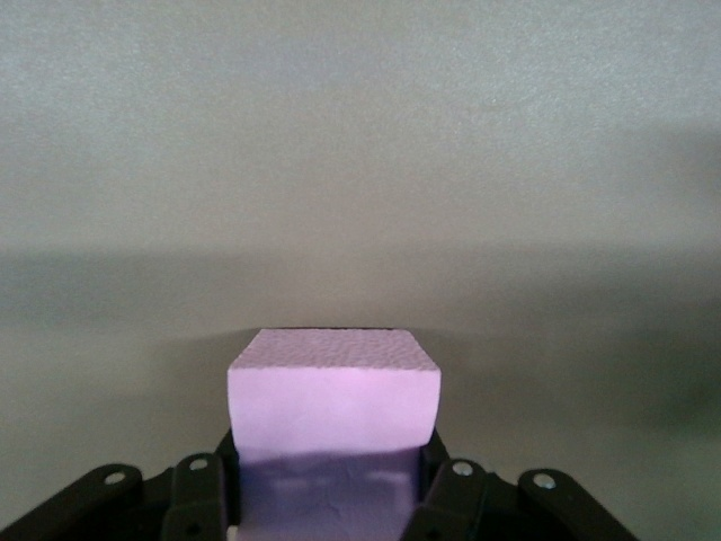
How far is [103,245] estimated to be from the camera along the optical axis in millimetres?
171

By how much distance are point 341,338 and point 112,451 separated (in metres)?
0.12

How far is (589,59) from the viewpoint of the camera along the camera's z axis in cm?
16.8

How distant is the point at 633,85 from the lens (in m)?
0.17

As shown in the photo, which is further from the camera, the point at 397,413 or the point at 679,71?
the point at 679,71

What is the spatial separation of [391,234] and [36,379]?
0.525 ft

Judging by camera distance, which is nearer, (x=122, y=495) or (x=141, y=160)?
(x=122, y=495)

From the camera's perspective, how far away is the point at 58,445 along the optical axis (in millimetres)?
188

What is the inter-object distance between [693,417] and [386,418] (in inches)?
6.94

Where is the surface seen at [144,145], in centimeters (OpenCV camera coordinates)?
(-8.3, -4.9, 16.4)

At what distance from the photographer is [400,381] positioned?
0.395 feet

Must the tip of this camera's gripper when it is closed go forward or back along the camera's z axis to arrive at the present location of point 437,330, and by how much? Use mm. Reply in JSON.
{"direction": "forward", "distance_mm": 23}

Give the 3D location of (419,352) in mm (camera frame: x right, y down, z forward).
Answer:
(18, 25, 142)

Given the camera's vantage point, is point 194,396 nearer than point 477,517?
No

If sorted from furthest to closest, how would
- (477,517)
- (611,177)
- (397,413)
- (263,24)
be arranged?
1. (611,177)
2. (263,24)
3. (397,413)
4. (477,517)

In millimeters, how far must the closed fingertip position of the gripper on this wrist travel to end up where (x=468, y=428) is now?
67

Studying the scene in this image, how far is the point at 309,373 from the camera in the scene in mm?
118

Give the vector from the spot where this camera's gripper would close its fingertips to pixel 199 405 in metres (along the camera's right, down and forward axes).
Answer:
(-0.060, -0.006, 0.023)

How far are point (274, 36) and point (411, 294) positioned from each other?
0.366ft

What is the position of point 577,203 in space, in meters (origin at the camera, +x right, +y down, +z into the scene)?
(0.088, -0.030, 0.180)

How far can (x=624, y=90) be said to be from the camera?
0.17 meters

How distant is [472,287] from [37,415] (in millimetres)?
193

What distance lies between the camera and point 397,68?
0.537 ft

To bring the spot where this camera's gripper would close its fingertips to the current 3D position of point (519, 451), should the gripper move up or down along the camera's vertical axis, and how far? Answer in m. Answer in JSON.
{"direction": "down", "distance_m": 0.020}

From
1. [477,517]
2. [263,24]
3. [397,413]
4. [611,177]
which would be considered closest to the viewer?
[477,517]

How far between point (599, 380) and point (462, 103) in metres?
0.14

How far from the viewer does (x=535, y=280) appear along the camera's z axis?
18.6 centimetres
